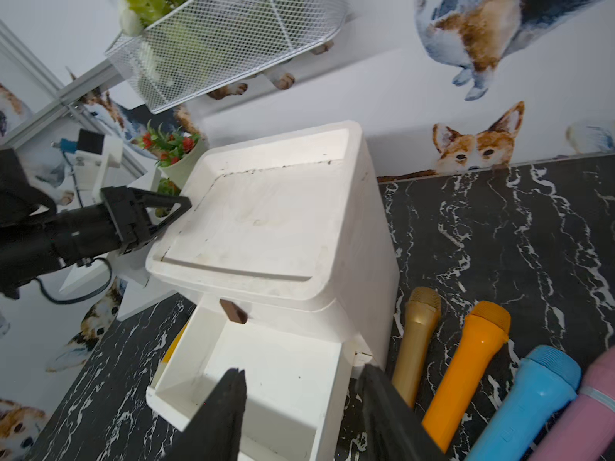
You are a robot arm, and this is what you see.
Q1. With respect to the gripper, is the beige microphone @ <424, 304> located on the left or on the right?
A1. right

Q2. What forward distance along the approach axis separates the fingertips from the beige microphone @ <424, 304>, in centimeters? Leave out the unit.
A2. 23.1

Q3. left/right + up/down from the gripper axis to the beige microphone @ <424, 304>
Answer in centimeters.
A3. right 16.6; down 16.5

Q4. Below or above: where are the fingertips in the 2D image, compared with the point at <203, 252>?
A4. below

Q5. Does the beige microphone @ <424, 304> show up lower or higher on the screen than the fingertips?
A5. higher

